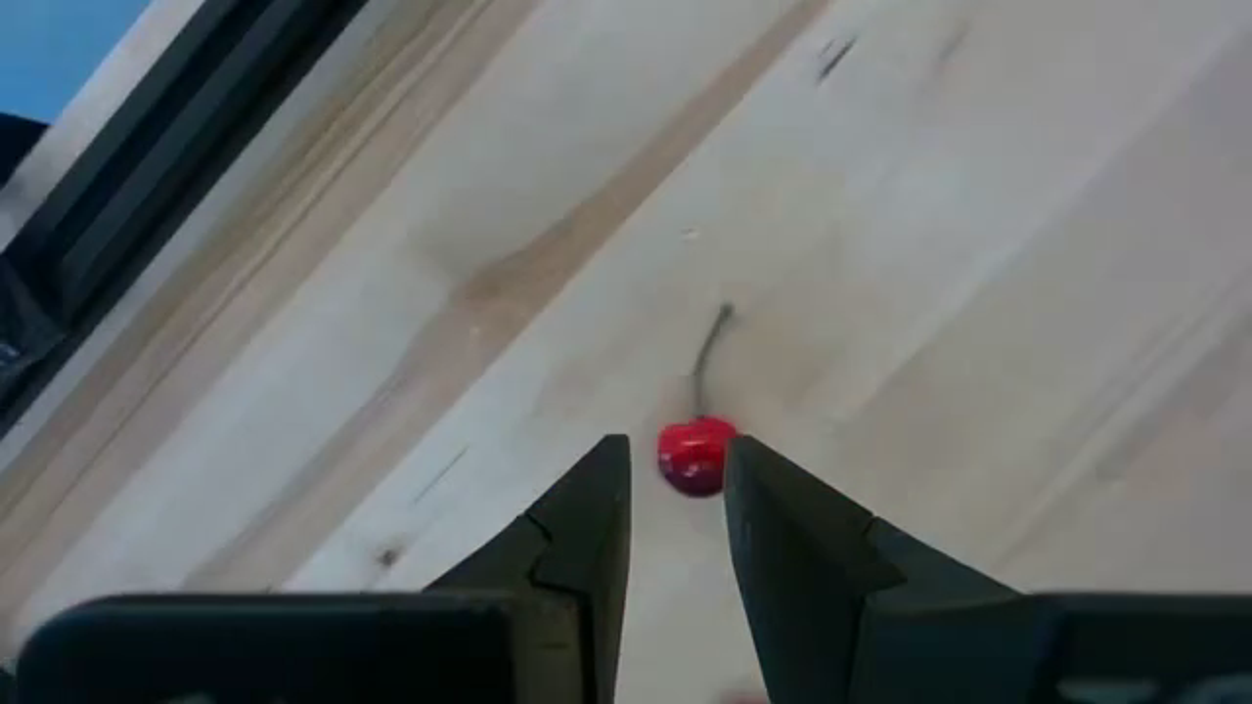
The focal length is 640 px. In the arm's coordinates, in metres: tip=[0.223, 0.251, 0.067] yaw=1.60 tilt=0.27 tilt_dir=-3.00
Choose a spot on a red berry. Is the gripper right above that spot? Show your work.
Red berry: at (693, 440)
Spot straight below the gripper: (673, 390)
Offset right in the picture ~ 0.005 m
Offset up in the picture ~ -0.011 m
Picture right, in the arm's axes = (cos(yaw), sin(yaw)) = (cos(1.60), sin(1.60)) = (-0.029, 1.000)
Picture up, in the arm's axes = (-sin(yaw), cos(yaw)) = (-1.000, -0.029)
Move = offset right * picture right + offset up * picture up = 0.005 * (-0.029, 1.000) + (-0.011) * (-1.000, -0.029) = (0.011, 0.005) m
New position = tip + move = (0.223, 0.251) + (0.011, 0.005) = (0.234, 0.256) m
Length of the move = sqrt(0.011**2 + 0.005**2) = 0.012 m
Lined up (within 0.02 m)? 0.012 < 0.02, so yes
